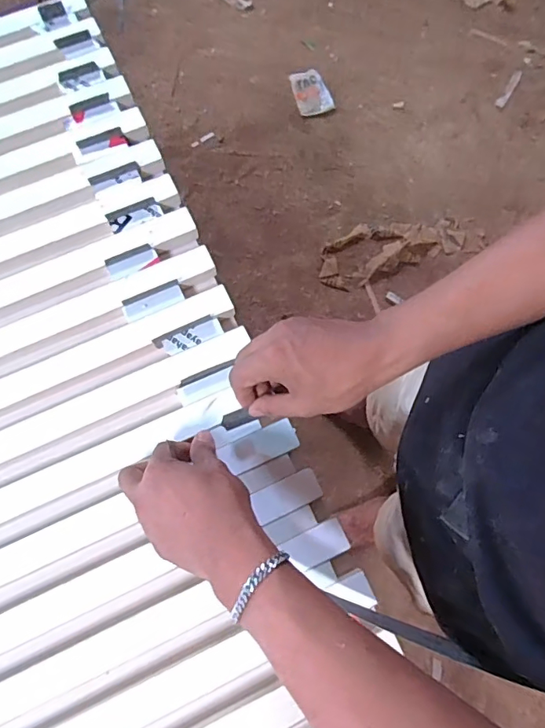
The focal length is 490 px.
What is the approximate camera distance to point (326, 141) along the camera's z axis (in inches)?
67.57

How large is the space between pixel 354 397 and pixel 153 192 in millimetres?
339

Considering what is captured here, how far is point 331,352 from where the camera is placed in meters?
0.37

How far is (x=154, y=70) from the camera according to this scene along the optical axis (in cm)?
189.8

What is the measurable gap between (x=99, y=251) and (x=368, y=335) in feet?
1.05

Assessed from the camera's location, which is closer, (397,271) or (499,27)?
(397,271)

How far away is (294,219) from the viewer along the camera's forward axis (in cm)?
161.3

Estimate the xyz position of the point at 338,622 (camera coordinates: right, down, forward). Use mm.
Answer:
(41, 161, 303)

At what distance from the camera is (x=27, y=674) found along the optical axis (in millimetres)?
414

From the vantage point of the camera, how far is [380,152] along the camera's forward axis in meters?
1.71

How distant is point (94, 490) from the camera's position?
1.476 feet

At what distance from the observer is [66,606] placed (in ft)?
1.41

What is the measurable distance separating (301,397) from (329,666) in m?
0.18

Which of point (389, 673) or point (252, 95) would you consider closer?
point (389, 673)

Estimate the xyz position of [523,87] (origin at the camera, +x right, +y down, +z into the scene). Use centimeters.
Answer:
(92.8, -102.1, 179.8)

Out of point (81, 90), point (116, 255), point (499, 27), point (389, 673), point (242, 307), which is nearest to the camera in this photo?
point (389, 673)

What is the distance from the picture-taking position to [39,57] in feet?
1.99

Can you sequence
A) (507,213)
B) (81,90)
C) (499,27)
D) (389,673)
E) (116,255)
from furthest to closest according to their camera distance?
(499,27) > (507,213) > (81,90) > (116,255) > (389,673)

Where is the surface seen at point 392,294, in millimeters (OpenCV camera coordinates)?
(368, -213, 1492)

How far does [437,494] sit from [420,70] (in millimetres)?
1949

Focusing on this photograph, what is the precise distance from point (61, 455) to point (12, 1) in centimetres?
256.6
